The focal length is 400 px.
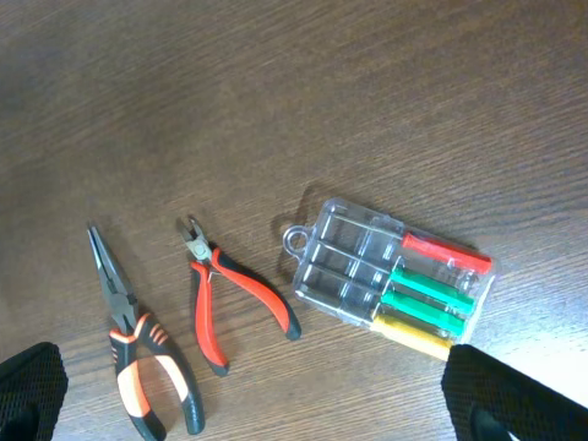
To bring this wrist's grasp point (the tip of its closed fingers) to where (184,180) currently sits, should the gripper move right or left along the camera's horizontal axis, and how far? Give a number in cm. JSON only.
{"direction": "left", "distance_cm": 7.0}

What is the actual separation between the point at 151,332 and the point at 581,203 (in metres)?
0.292

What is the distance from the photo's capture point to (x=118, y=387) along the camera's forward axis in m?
0.291

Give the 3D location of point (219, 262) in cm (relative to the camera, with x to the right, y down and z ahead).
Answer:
(-5.2, 2.9, 27.2)

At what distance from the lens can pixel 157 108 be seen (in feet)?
0.931

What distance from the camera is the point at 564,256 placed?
0.867ft

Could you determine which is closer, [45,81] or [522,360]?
[522,360]

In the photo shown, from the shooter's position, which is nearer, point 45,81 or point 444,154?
point 444,154

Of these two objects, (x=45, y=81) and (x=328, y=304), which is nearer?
(x=328, y=304)

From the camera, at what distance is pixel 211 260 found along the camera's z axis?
0.893 feet

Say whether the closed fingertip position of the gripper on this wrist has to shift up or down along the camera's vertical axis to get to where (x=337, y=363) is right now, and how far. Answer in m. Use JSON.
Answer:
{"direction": "down", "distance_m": 0.063}

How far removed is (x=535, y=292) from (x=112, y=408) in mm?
309

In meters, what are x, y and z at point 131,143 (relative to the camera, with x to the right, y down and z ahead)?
(-0.121, -0.057, 0.286)

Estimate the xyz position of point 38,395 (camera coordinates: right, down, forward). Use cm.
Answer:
(-5.5, 3.8, 7.9)

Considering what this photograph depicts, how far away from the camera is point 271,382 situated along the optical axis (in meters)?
0.281

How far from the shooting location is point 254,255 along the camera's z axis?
28.0 cm

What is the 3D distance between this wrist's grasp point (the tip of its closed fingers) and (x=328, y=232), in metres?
0.183

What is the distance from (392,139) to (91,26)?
23.9 cm

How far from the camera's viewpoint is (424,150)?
270 millimetres

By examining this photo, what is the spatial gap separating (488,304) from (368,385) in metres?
0.094

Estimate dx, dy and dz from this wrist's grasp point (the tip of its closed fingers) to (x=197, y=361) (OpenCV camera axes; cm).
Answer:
(-6.0, 6.9, 19.1)

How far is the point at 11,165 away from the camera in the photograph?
29.5 centimetres

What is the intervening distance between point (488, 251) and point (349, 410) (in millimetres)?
140

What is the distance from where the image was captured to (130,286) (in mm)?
286

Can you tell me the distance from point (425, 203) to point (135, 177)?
0.206 metres
